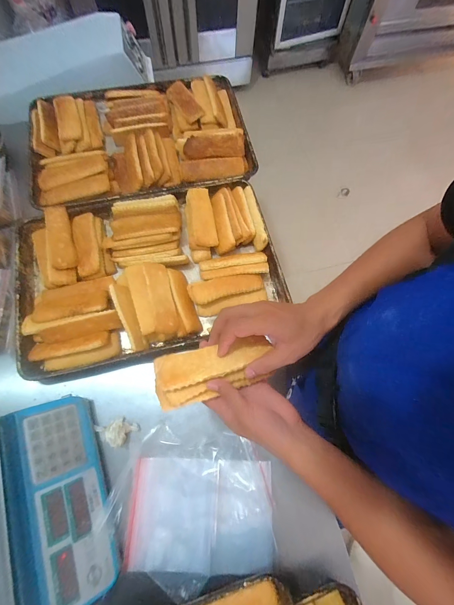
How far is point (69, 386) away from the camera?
612mm

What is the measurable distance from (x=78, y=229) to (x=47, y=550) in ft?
2.06

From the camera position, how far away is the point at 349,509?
1.080 feet

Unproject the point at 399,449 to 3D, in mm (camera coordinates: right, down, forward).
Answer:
(176, 150, 283)

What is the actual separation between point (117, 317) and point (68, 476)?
1.001 feet

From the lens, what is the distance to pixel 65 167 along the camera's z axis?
2.375 feet

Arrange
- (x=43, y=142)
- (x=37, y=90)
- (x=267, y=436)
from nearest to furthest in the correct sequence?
1. (x=267, y=436)
2. (x=43, y=142)
3. (x=37, y=90)

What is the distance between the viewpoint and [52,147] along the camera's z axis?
31.04 inches

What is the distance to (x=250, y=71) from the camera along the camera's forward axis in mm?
1978

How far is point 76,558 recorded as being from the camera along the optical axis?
45.8 cm

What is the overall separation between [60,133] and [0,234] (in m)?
0.34

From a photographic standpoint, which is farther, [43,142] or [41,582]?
[43,142]

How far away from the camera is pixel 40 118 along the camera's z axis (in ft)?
2.60

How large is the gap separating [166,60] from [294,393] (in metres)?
2.31

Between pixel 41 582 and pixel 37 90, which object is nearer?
pixel 41 582

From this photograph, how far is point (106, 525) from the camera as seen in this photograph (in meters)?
0.50

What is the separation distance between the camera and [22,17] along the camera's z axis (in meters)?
1.55

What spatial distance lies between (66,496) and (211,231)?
0.60 meters

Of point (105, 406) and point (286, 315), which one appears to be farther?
point (105, 406)

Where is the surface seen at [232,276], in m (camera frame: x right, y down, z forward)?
(0.013, -0.061, 0.651)

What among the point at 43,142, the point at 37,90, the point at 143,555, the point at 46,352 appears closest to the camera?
the point at 143,555

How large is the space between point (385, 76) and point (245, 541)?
9.250 ft

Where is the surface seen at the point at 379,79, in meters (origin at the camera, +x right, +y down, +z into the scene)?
(1.127, -1.640, 2.044)
